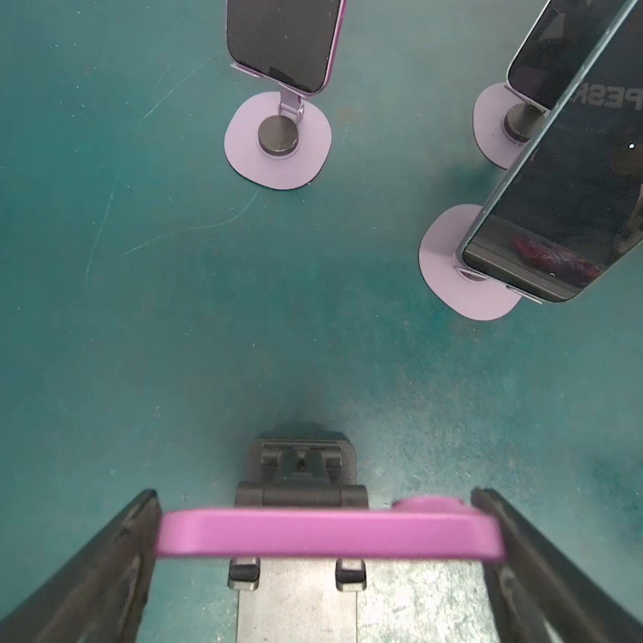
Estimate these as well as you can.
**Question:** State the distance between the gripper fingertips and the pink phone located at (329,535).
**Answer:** about 3 centimeters

